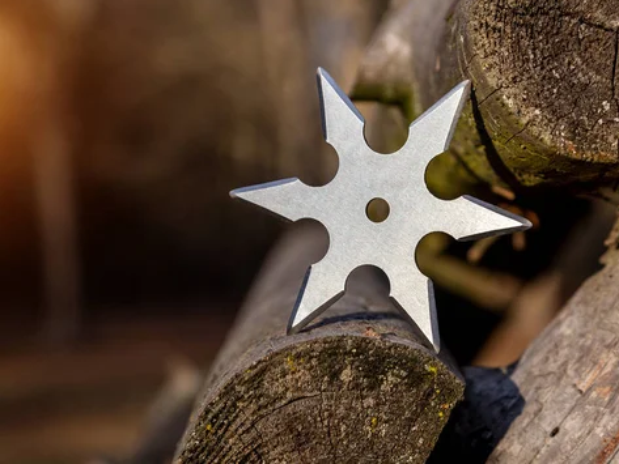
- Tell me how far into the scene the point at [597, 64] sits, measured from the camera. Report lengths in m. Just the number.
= 0.371
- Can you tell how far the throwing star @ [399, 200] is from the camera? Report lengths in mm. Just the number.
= 388
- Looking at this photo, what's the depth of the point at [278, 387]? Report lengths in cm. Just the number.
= 37.1
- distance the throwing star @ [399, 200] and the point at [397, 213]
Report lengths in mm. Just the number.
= 4
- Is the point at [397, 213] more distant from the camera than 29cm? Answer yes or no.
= Yes
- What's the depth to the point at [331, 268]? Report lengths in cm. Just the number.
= 39.0
